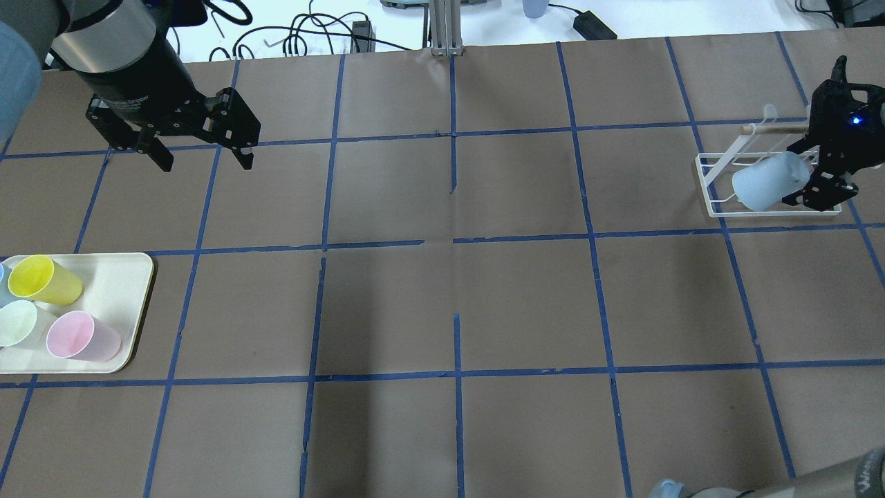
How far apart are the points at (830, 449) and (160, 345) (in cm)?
107.7
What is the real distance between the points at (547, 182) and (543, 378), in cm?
37.0
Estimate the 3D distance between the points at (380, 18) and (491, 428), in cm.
102.2
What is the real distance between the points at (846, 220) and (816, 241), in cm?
7.7
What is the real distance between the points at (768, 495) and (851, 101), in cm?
48.4
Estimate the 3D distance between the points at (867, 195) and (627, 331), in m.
0.523
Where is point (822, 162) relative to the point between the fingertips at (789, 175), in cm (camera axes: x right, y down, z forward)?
-1.1, -0.5, -7.8
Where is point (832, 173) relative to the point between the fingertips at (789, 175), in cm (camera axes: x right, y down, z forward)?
-0.5, 1.1, -8.8
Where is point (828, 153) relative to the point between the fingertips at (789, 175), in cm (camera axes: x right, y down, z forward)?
-1.1, -1.6, -8.8
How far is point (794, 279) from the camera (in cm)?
82.6
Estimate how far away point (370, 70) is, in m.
1.067
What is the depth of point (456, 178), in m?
0.942
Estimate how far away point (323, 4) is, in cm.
128.5
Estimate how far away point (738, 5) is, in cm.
118.9
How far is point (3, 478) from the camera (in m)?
0.753
